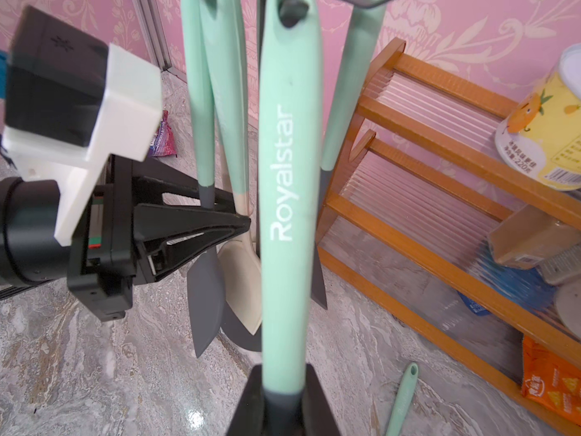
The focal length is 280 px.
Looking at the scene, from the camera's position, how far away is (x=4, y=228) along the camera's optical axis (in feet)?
0.44

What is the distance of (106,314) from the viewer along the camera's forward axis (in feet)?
0.54

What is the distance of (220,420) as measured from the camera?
356mm

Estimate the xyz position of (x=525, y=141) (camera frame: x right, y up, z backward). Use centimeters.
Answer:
(17.4, 5.3, -21.5)

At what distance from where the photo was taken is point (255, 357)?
0.40 metres

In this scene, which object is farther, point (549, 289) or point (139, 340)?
point (139, 340)

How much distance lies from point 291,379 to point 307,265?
0.03 m

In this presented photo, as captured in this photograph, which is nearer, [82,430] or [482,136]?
[482,136]

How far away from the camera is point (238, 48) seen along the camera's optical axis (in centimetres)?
11.1

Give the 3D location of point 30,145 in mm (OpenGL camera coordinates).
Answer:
(-96, 25, -99)

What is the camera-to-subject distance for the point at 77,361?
14.58 inches

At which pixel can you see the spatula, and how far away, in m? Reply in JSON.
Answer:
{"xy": [288, 172], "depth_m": 0.057}

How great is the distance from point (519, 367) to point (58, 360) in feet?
2.20

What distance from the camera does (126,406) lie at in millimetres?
352

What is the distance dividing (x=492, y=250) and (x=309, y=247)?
1.226 feet

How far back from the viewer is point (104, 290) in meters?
0.14

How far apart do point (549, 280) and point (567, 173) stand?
183 millimetres
